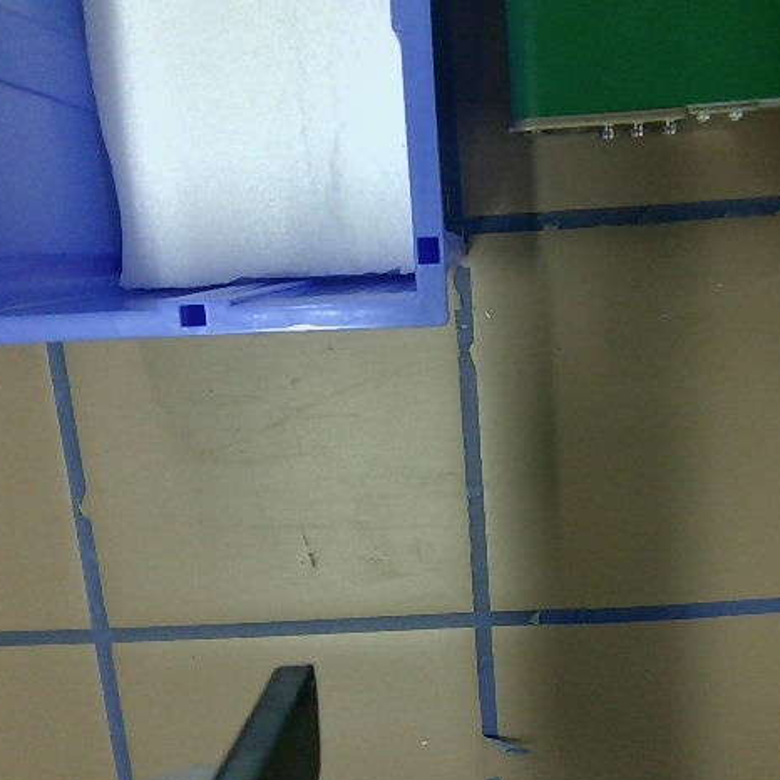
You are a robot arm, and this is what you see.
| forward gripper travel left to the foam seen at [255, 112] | 25.6 cm. |
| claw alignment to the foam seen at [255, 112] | 13.3 cm to the left; 17.8 cm up. |
